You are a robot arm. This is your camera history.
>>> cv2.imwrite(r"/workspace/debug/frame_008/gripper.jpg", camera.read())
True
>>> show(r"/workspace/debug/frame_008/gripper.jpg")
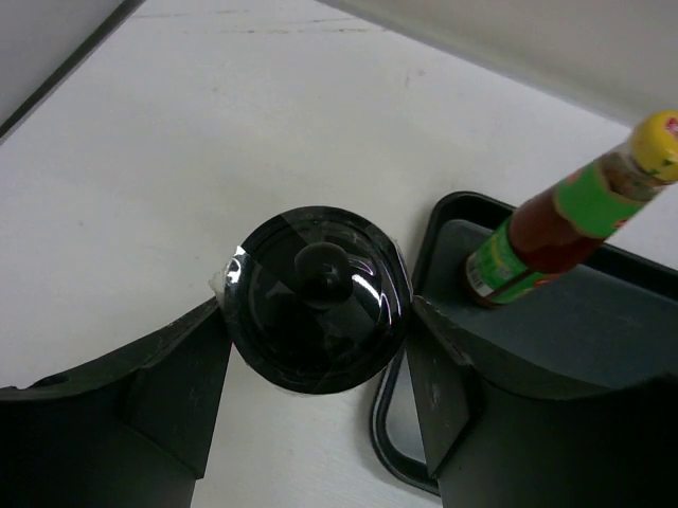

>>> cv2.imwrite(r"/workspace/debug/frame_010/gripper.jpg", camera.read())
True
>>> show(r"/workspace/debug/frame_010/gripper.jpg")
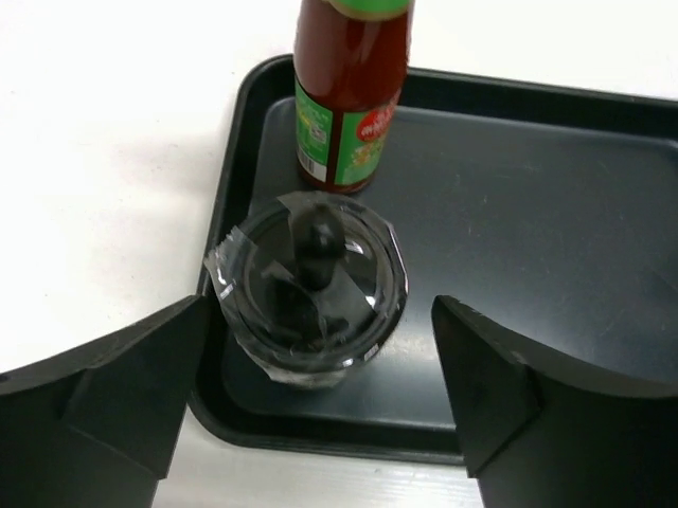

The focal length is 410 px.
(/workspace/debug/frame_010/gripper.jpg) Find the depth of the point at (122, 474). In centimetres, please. 9 cm.
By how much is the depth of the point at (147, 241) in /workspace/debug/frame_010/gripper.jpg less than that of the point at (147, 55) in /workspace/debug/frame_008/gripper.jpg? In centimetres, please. 16 cm.
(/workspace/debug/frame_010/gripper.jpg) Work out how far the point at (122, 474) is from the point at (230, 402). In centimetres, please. 13 cm.
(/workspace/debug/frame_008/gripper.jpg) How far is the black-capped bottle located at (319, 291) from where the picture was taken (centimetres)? 11 cm.
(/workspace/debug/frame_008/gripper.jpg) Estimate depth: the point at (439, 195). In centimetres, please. 39 cm.
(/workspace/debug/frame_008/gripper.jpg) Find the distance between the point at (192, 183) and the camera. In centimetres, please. 36 cm.
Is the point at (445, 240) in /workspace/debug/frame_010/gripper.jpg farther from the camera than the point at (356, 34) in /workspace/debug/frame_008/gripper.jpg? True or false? False.
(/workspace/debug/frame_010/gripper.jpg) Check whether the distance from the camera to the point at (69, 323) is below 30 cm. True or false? True.
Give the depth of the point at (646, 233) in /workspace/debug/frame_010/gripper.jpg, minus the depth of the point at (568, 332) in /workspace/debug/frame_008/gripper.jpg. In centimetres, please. -8 cm.
